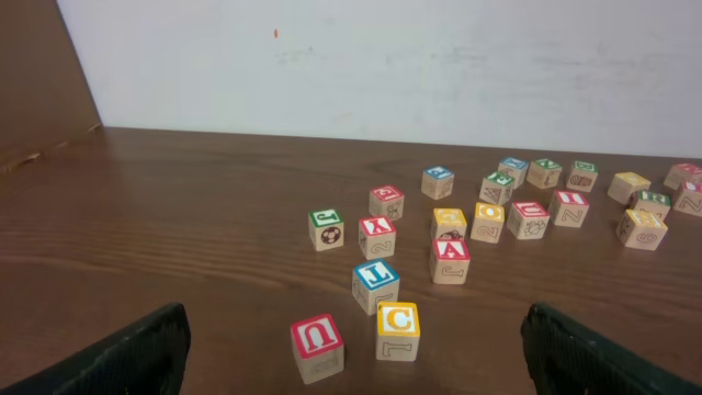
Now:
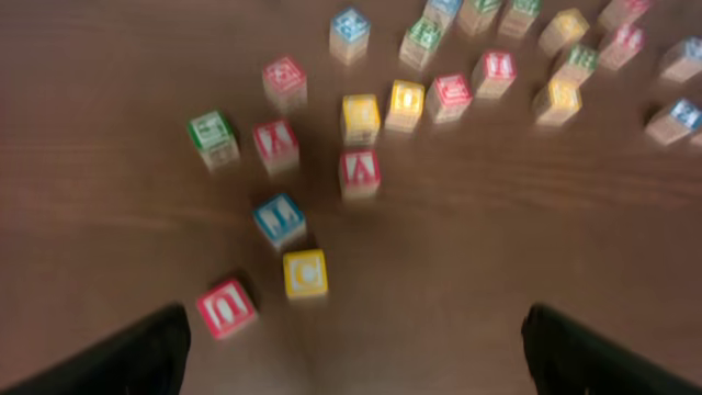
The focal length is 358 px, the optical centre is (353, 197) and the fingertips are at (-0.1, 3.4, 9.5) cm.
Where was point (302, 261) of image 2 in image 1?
[395, 309]
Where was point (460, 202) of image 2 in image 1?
[554, 299]
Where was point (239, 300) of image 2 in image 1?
[331, 330]
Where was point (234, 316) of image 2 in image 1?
[323, 343]
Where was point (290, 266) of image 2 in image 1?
[383, 311]
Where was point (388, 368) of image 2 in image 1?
out of view
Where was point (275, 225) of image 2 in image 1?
[372, 279]
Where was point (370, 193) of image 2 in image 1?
[460, 278]
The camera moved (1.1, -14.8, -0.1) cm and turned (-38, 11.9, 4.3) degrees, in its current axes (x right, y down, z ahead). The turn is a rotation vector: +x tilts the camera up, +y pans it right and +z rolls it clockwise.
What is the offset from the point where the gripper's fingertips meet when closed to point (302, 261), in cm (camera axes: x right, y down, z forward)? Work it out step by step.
In image 1: (395, 309)
Lens distortion: small
Corrected for the turn = (395, 309) rotated by (38, -11.9, -4.3) degrees = (317, 61)
Shift in y = 61 - 261 = -200 px
Pixels from centre = 61 - 197 = -136 px
Depth = (focal length × move down - pixels from centre × move ahead) / shift = (358 × (-14.8) - (-136) × (-0.1)) / (-200) = (-5298.4 - 13.6) / (-200) = -5312 / (-200) = 26.6 cm
Right of the camera = (x - centre x) × depth / focal length = (302 - 353) × 26.6 / 358 = -3.8 cm
Down from the camera = (y - centre y) × depth / focal length = (261 - 197) × 26.6 / 358 = 4.8 cm
From the fingertips = (right, down, depth) - fingertips = (-3.8, 4.8, 26.6) - (-0.1, 3.4, 9.5) = (-3.7, 1.4, 17.1) cm
Would the fingertips close on that exact spot? no
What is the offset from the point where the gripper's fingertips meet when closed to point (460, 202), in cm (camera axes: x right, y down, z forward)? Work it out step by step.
In image 1: (554, 299)
Lens distortion: small
Corrected for the turn = (554, 299) rotated by (38, -11.9, -4.3) degrees = (468, 40)
Shift in y = 40 - 202 = -162 px
Pixels from centre = 40 - 197 = -157 px
Depth = (focal length × move down - pixels from centre × move ahead) / shift = (358 × (-14.8) - (-157) × (-0.1)) / (-162) = (-5298.4 - 15.7) / (-162) = -5314.1 / (-162) = 32.8 cm
Right of the camera = (x - centre x) × depth / focal length = (460 - 353) × 32.8 / 358 = 9.8 cm
Down from the camera = (y - centre y) × depth / focal length = (202 - 197) × 32.8 / 358 = 0.5 cm
From the fingertips = (right, down, depth) - fingertips = (9.8, 0.5, 32.8) - (-0.1, 3.4, 9.5) = (9.9, -2.9, 23.3) cm
Would the fingertips close on that exact spot? no
